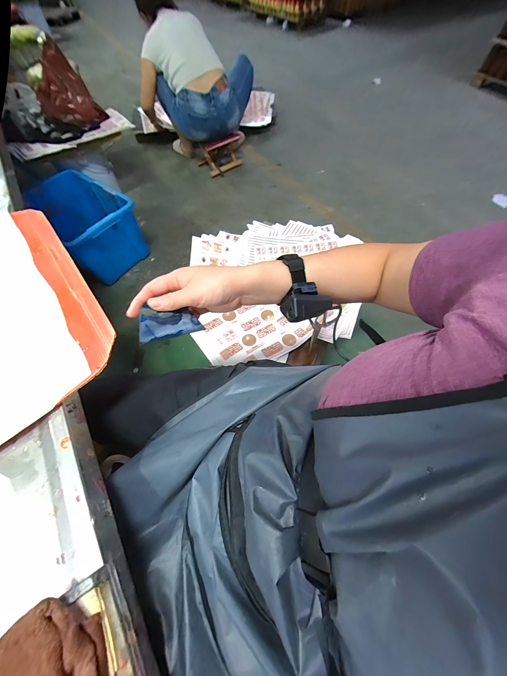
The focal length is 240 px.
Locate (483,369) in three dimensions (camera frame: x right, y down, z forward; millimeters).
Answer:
(128, 18, 134)

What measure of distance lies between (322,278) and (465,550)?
0.933 feet

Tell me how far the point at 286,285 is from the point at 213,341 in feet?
1.190

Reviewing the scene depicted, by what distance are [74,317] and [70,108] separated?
1.497m

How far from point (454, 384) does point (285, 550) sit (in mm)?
193

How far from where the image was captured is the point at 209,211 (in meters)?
1.501

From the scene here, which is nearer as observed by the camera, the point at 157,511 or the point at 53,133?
the point at 157,511

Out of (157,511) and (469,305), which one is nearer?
(469,305)

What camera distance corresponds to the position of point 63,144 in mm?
1177

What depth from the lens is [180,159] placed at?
6.065 feet

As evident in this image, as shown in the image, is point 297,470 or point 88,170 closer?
point 297,470

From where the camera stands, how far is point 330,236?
815 millimetres

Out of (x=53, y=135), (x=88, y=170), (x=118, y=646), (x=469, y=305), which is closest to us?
(x=469, y=305)

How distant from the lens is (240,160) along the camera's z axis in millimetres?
1858

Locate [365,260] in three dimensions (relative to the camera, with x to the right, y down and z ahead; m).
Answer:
(0.156, -0.108, 0.336)

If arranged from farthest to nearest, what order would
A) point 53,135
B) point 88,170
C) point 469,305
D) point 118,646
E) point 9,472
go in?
point 88,170 > point 53,135 > point 9,472 > point 118,646 > point 469,305

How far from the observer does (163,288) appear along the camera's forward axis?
0.306 meters

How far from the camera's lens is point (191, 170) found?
1731 mm

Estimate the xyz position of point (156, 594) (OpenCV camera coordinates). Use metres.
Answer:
(-0.124, 0.327, 0.306)

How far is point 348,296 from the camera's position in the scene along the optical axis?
1.163 ft

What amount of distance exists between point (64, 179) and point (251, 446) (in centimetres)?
175.2

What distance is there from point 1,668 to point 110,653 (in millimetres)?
81

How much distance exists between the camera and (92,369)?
0.349 metres
